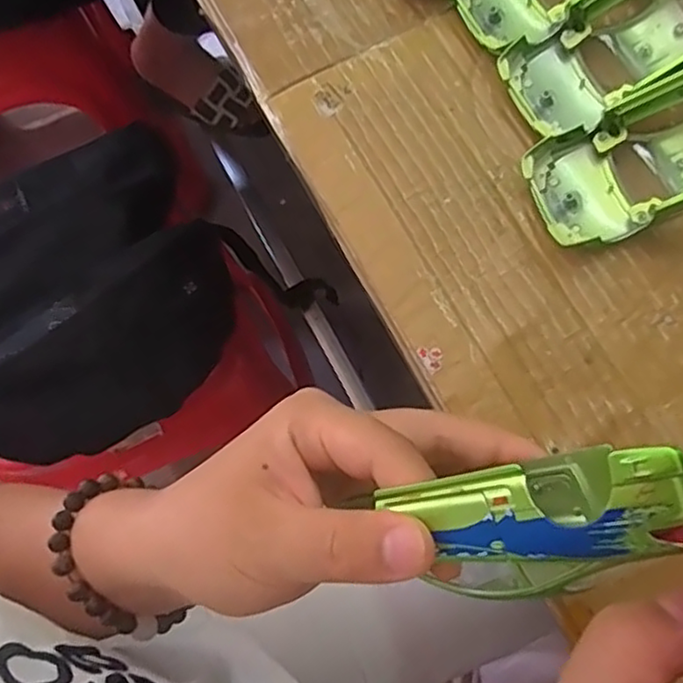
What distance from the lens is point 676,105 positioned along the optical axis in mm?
295

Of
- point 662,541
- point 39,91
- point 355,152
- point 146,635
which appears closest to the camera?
point 662,541

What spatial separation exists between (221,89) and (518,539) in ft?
3.076

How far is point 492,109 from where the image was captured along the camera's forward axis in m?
0.318

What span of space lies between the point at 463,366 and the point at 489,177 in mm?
90

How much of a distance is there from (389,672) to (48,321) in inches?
15.02

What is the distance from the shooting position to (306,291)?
93.9 cm

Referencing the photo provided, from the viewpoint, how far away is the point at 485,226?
0.299 meters

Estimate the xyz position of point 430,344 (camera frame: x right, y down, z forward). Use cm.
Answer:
(3.9, 0.1, 28.8)

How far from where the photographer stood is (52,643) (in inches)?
9.69

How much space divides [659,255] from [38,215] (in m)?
0.517

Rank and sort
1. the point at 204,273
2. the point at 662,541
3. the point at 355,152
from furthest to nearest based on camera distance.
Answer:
1. the point at 204,273
2. the point at 355,152
3. the point at 662,541

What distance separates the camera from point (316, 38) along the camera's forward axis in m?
0.333

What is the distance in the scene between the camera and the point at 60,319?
0.562 m

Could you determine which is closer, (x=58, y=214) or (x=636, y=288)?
(x=636, y=288)

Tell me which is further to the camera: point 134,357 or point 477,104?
point 134,357

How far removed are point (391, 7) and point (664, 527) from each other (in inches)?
11.29

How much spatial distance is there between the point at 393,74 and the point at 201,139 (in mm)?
827

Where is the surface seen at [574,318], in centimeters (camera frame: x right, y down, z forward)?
(10.1, -1.0, 28.4)

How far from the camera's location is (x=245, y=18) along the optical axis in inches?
13.43

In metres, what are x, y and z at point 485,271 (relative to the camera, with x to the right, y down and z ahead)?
(0.064, -0.031, 0.293)

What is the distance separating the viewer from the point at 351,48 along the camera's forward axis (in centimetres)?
33.0

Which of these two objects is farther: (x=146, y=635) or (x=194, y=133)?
(x=194, y=133)
